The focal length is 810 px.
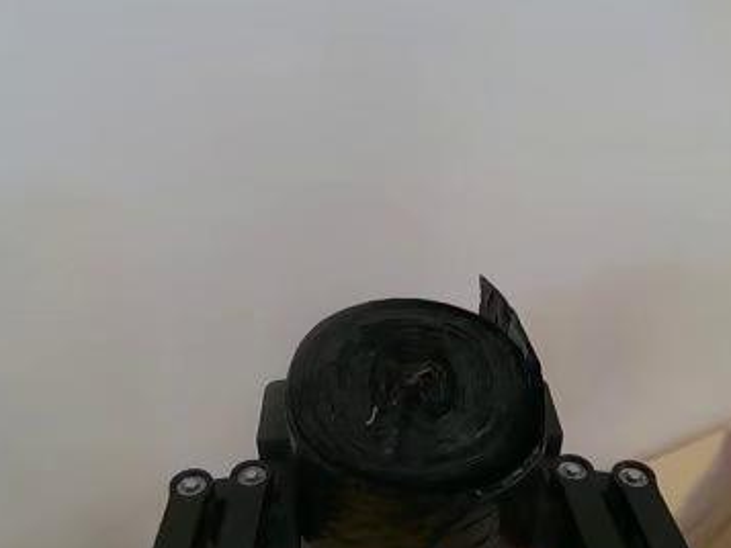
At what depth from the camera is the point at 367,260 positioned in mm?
388

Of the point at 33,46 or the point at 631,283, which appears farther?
the point at 631,283

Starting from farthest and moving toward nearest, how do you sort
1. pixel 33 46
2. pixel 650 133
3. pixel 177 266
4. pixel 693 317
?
pixel 693 317 → pixel 650 133 → pixel 177 266 → pixel 33 46

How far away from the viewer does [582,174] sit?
41.6 centimetres

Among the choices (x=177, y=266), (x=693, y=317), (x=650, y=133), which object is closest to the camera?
(x=177, y=266)

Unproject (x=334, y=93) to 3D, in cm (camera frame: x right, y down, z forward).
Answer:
(-1.3, -7.6, 34.8)

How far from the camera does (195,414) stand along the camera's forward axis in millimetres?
360

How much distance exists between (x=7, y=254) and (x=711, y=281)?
0.400 m

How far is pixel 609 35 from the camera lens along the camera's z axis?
368 mm

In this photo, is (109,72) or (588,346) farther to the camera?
(588,346)

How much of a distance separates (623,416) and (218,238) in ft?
0.983

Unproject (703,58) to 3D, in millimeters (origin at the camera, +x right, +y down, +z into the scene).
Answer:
(162, -103, 388)

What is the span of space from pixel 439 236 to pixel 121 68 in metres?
0.170

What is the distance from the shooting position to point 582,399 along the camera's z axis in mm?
485

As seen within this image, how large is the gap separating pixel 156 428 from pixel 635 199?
0.275 m

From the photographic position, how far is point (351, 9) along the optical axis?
12.98 inches

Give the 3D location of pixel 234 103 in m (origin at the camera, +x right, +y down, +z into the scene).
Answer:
(-0.052, -0.068, 0.331)

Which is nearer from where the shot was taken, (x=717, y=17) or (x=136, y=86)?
(x=136, y=86)

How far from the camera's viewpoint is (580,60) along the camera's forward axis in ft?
1.228

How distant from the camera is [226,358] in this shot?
1.187ft

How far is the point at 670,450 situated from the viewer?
0.544 meters

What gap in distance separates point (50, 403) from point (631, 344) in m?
0.339

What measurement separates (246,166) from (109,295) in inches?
3.05
